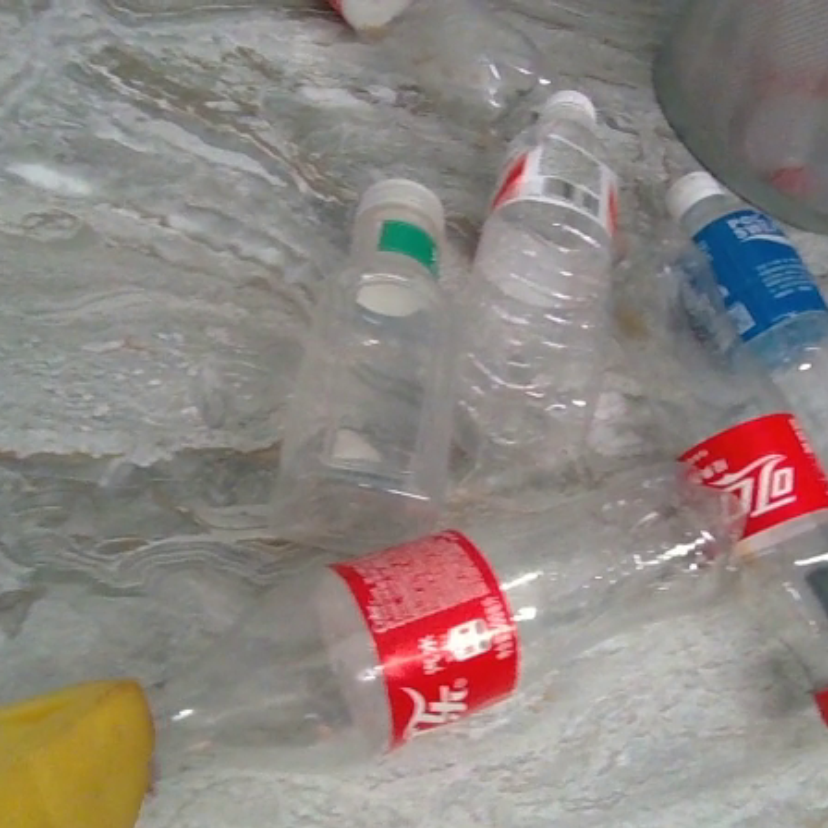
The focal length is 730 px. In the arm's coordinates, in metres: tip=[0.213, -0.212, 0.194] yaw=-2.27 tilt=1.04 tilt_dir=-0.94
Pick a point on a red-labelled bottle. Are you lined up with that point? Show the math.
Red-labelled bottle: at (431, 638)
Spot straight below the gripper: (296, 817)
Gap right in the picture ~ 0.025 m
Gap up in the picture ~ 0.045 m
Picture right, in the arm's axes = (cos(yaw), sin(yaw)) = (cos(-2.27), sin(-2.27)) = (-0.644, -0.765)
Picture up, in the arm's axes = (-sin(yaw), cos(yaw)) = (0.765, -0.644)
Move = gap right * picture right + gap up * picture up = 0.025 * (-0.644, -0.765) + 0.045 * (0.765, -0.644) = (0.018, -0.048) m
Goal = tip + move = (0.213, -0.212) + (0.018, -0.048) = (0.231, -0.260) m
Distance to move = sqrt(0.018**2 + (-0.048)**2) = 0.051 m
Lined up (within 0.02 m)? 0.051 >= 0.02, so no
